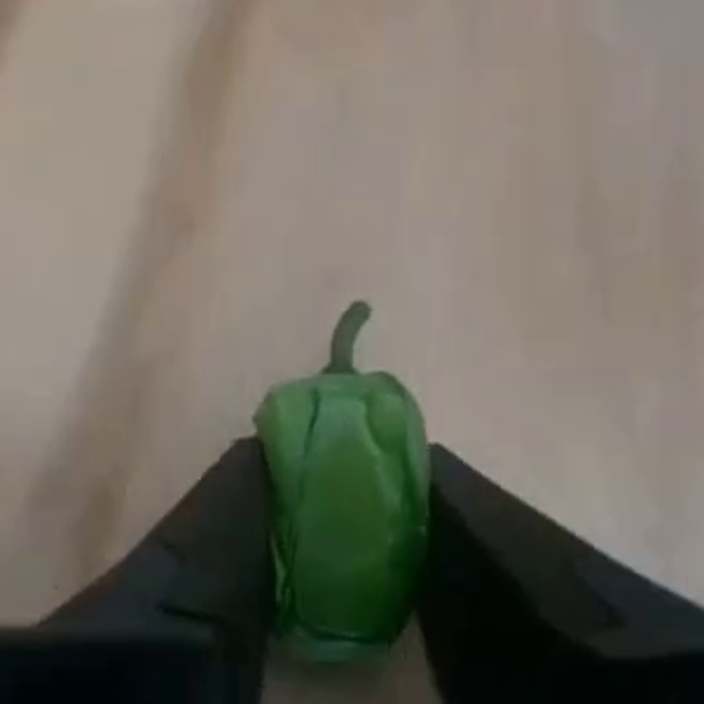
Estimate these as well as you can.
I'm about to grab the small green pepper at (342, 492). How wide is it?
2.0 cm.
depth of the small green pepper at (342, 492)
8.9 cm.
